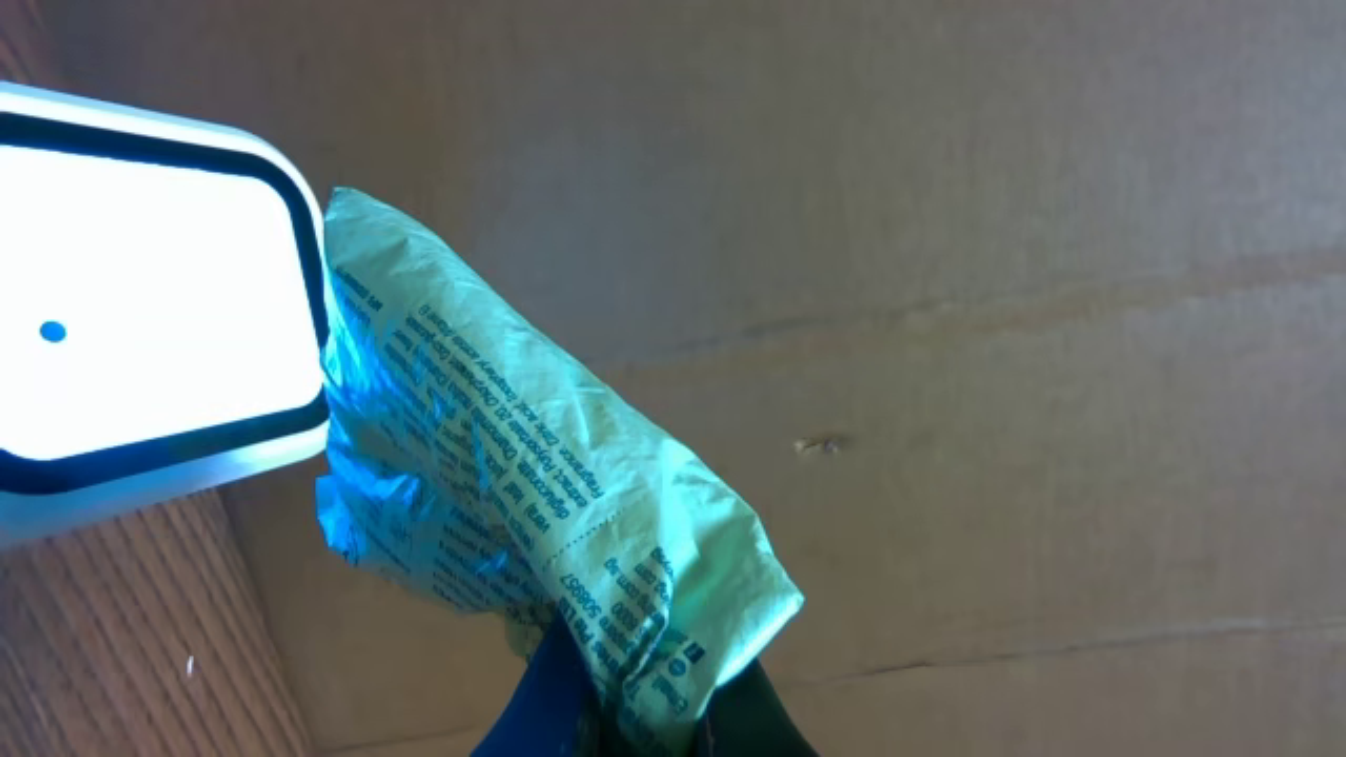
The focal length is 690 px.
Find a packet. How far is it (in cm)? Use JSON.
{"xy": [512, 495], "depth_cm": 8.1}
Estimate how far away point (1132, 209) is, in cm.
22.2
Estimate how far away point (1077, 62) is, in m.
0.21
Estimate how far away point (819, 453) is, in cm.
24.9
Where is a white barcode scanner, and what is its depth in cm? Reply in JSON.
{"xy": [165, 318], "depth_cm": 15.0}
